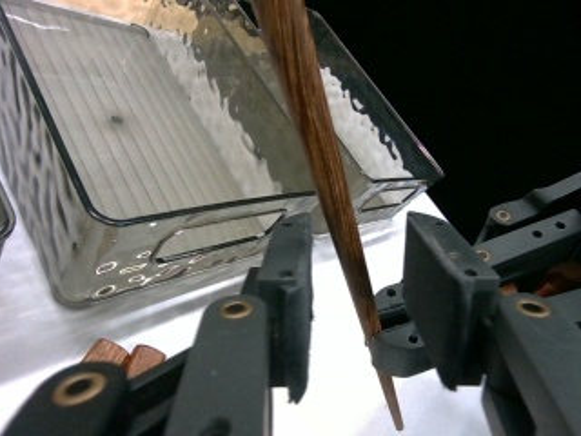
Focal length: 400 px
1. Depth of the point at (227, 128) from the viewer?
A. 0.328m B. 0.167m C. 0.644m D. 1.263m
A
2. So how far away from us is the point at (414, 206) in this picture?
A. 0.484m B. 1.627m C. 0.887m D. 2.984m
A
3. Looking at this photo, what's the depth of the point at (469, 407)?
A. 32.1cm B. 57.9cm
A
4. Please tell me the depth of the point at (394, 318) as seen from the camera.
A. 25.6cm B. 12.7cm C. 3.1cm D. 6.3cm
B
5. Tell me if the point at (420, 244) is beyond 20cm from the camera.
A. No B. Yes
A
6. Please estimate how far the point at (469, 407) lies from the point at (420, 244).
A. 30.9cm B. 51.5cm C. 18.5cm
A
